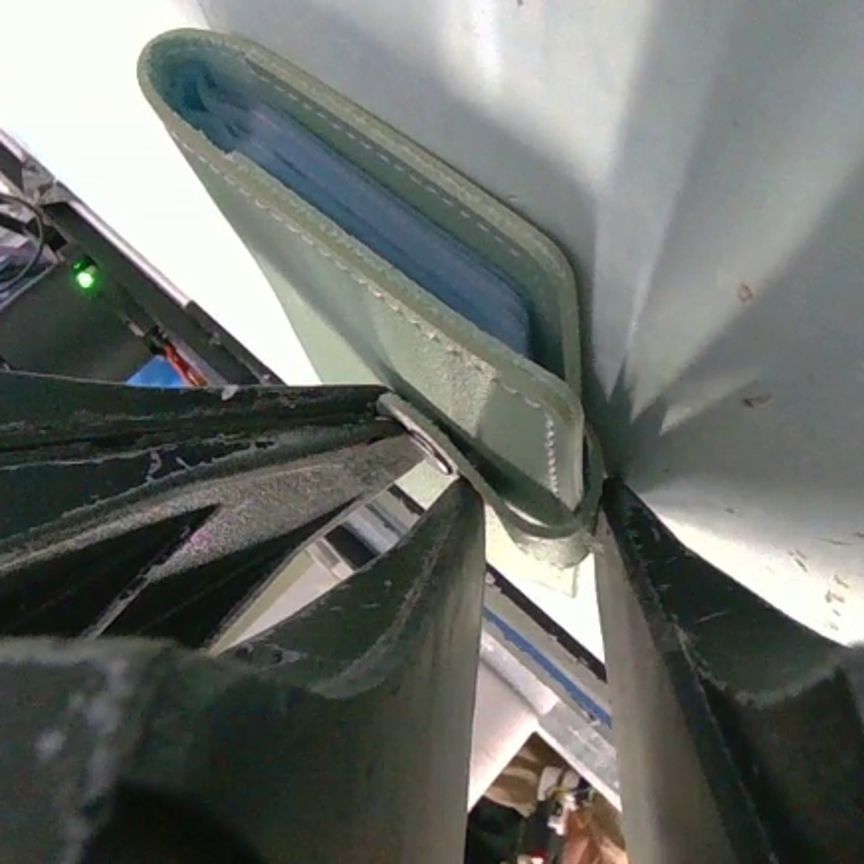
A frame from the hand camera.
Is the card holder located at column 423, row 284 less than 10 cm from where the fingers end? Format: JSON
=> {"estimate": true}
